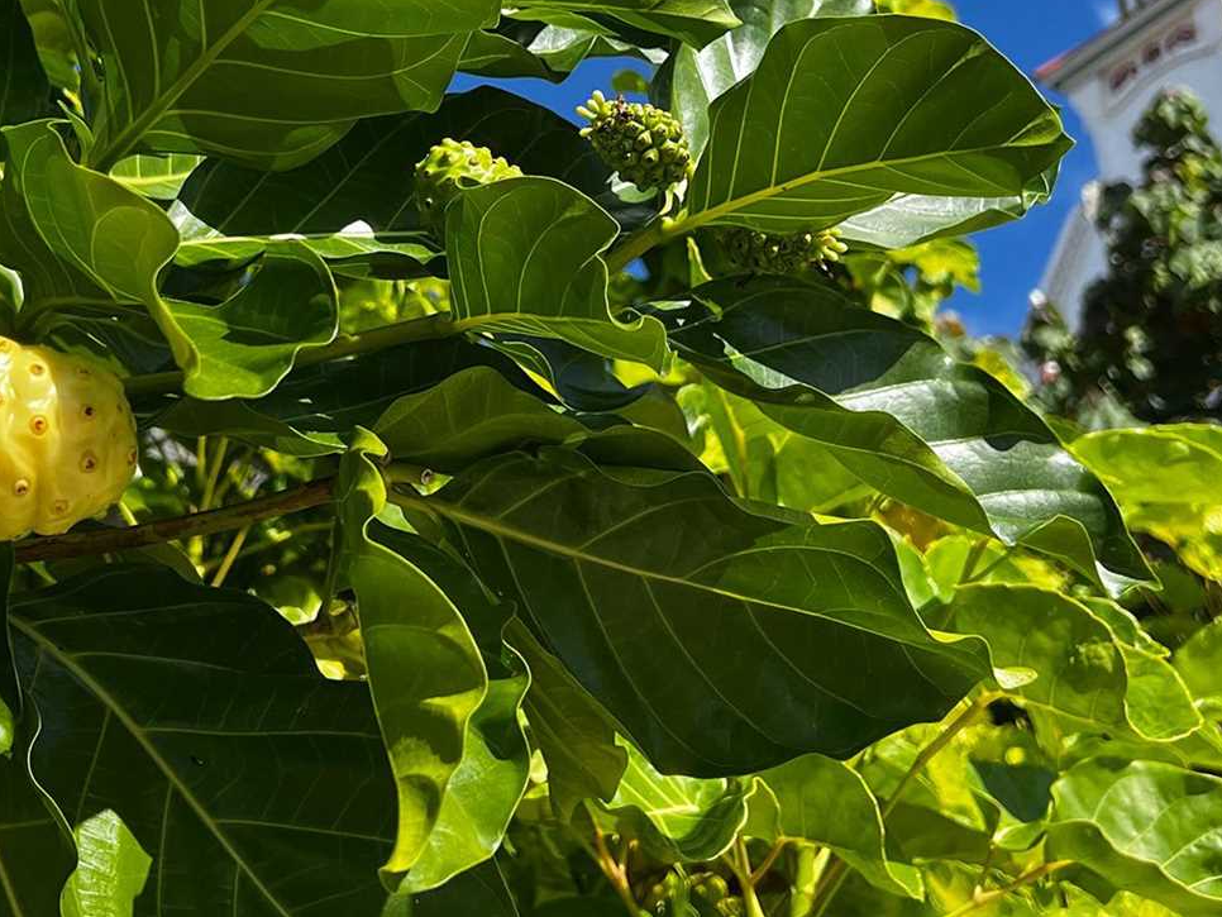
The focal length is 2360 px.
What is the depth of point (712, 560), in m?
0.670
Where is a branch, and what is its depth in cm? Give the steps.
Location: (177, 524)
Edges: (18, 558), (335, 490)
Apparent size = √((335 - 18)² + (558 - 490)²) = 324 px
Physical size ≈ 9.9 cm
Depth = focal length × physical size / apparent size = 2360 × 9.9 / 324 = 72.1 cm
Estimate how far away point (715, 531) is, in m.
0.671
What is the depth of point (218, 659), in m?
0.665
